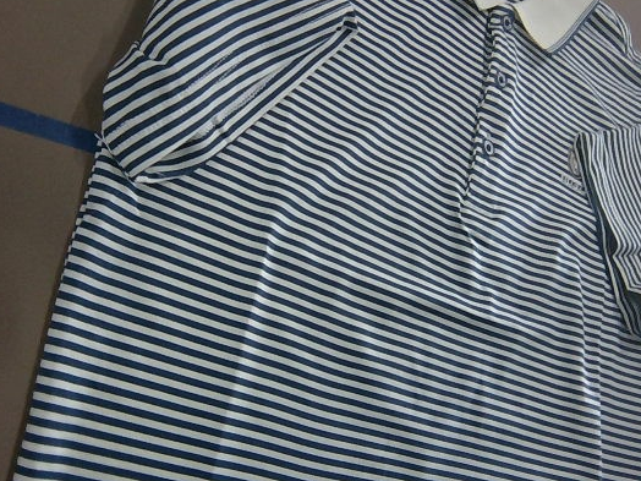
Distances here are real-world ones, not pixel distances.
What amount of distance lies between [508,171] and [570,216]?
67 mm

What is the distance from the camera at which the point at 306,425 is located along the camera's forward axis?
286 mm

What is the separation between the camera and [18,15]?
0.804 feet

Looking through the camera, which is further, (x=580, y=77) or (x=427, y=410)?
(x=580, y=77)

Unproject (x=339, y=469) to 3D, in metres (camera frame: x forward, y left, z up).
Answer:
(0.292, -0.010, -0.117)

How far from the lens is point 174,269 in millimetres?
262

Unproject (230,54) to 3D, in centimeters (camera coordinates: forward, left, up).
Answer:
(28.5, 4.5, 9.3)

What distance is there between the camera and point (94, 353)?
0.787 ft

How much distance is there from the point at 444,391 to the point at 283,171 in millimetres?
159

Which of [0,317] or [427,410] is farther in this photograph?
[427,410]

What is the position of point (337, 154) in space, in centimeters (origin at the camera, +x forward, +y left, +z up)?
(31.8, -0.9, 4.8)

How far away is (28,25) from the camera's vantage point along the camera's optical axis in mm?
246

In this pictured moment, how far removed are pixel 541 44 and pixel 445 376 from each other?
0.828 feet

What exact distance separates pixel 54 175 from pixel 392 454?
0.723 feet

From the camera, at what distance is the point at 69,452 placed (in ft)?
0.752

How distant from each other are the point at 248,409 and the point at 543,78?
32.1 cm

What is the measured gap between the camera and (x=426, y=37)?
369 millimetres

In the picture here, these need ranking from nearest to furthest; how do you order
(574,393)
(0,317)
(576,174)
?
1. (0,317)
2. (574,393)
3. (576,174)

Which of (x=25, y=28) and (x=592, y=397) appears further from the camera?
(x=592, y=397)

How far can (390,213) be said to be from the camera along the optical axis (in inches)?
13.17

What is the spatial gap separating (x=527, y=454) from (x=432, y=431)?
0.267ft

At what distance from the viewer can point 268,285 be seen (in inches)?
11.22

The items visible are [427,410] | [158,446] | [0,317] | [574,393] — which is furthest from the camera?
[574,393]
